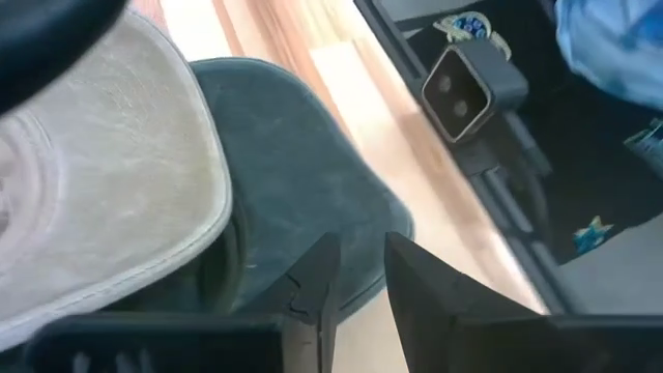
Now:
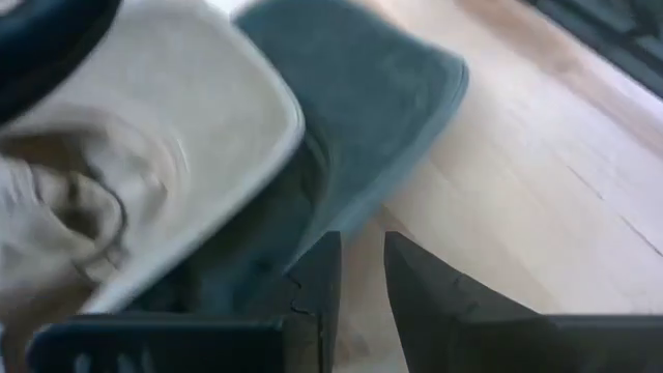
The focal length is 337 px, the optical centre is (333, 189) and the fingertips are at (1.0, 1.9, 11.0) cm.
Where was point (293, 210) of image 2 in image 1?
[177, 302]
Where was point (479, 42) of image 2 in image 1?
[419, 193]
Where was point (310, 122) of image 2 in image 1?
[238, 206]
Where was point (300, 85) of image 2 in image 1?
[239, 165]
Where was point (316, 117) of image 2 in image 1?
[242, 203]
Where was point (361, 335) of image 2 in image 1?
out of view
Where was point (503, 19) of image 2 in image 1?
[445, 182]
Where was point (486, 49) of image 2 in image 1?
[425, 204]
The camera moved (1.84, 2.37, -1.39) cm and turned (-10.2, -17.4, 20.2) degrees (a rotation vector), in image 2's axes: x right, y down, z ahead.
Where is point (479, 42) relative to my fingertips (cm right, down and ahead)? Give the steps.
Same point in image 1: (419, 193)
Lens distortion: small
Corrected for the turn = (419, 193) rotated by (10.2, 17.4, -20.2) degrees = (527, 74)
Shift in x = 527 - 479 = 48 px
Pixels from centre = 527 - 333 = 194 px
Depth = (focal length * move right - pixels from centre * move ahead) / shift = (337 * 1.84 - 194 * (-1.39)) / 48 = (620.08 - (-269.66)) / 48 = 889.74 / 48 = 18.5 cm
Right of the camera ≈ 8.1 cm
Down from the camera ≈ -8.2 cm
Offset = (right, down, depth) - fingertips = (8.1, -8.2, 18.5) - (1.0, 1.9, 11.0) = (7.1, -10.1, 7.5) cm
Between the fingers? no
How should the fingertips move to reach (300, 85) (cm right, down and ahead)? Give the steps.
Same point in image 1: (239, 165)
Lens distortion: small
Corrected for the turn = (239, 165) rotated by (10.2, 17.4, -20.2) degrees = (328, 122)
Shift in y = 122 - 85 = 37 px
Pixels from centre = 122 - 189 = -67 px
Depth = (focal length * move down - pixels from centre * move ahead) / shift = (337 * 2.37 - (-67) * (-1.39)) / 37 = (798.69 - 93.13) / 37 = 705.56 / 37 = 19.1 cm
Right of the camera = (x - centre x) * depth / focal length = (300 - 333) * 19.1 / 337 = -1.9 cm
Down from the camera = (y - centre y) * depth / focal length = (85 - 189) * 19.1 / 337 = -5.9 cm
Offset = (right, down, depth) - fingertips = (-1.9, -5.9, 19.1) - (1.0, 1.9, 11.0) = (-2.9, -7.8, 8.1) cm
Between the fingers? no
